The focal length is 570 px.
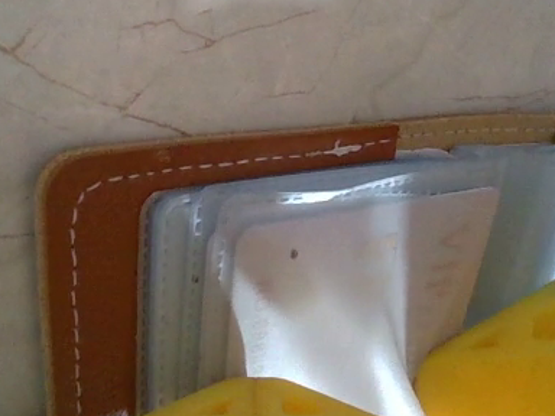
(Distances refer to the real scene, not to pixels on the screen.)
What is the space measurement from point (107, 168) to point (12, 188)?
0.45 inches

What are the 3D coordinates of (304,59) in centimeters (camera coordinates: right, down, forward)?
(0.4, -2.2, 8.2)

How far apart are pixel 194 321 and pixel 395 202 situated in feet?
0.120

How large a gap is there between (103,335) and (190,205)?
0.022m

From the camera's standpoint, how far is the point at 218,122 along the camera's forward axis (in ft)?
0.257

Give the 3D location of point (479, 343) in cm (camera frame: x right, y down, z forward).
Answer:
(4.0, 2.7, 11.4)

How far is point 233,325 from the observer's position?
0.277 ft

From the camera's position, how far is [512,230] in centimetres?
11.5

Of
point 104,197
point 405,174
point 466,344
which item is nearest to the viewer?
point 104,197

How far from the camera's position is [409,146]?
0.097 m

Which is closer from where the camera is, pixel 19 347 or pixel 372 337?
pixel 19 347

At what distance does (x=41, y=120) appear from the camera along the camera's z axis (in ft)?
0.211

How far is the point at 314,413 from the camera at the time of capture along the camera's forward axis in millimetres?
78

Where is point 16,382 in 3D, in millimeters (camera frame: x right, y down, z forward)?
(-36, 24, 77)

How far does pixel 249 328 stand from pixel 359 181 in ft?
0.092

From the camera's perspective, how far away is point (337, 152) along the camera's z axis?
88mm

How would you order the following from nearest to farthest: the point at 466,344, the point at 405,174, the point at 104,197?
the point at 104,197
the point at 405,174
the point at 466,344

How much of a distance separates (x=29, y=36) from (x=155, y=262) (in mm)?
32

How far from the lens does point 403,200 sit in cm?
9.3

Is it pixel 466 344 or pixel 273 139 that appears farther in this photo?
pixel 466 344

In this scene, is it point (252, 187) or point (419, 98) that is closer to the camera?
point (252, 187)

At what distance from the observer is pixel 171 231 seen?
75mm

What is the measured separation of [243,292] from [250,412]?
0.016m
